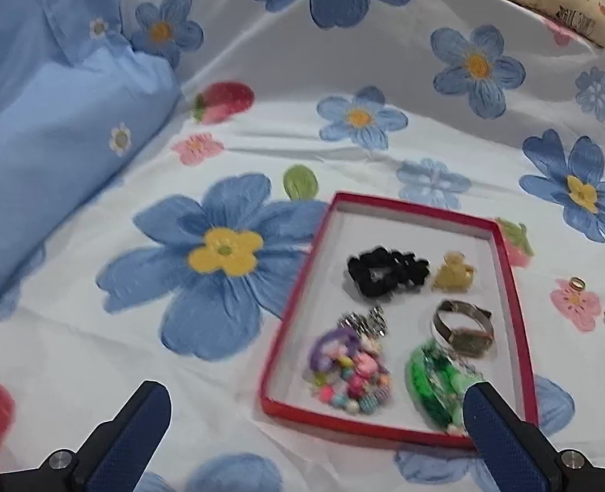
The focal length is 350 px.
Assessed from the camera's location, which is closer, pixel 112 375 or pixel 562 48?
pixel 112 375

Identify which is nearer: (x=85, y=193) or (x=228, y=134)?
(x=85, y=193)

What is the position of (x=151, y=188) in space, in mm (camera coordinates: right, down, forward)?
(-212, -84, 457)

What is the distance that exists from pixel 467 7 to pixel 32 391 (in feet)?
2.49

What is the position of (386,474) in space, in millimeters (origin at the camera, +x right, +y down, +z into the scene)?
(54, 148, 188)

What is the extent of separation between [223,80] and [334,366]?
530 millimetres

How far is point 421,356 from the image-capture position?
26.2 centimetres

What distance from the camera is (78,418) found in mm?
209

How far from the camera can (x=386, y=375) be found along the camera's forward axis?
0.26m

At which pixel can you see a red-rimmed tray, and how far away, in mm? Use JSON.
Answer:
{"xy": [281, 344], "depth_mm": 272}

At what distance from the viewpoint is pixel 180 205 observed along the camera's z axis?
431 mm

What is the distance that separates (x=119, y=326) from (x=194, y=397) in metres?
0.11

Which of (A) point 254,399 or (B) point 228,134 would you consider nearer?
(A) point 254,399

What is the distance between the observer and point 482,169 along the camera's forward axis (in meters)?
0.50

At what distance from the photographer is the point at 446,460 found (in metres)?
0.20

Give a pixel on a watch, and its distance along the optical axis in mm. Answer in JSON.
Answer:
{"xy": [464, 330], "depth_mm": 269}

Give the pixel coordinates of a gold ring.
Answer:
(577, 285)

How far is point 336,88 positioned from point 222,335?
1.473 ft

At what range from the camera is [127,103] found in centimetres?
47.5

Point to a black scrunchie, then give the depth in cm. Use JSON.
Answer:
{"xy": [386, 270], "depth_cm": 34.6}

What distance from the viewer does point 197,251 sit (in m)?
0.38
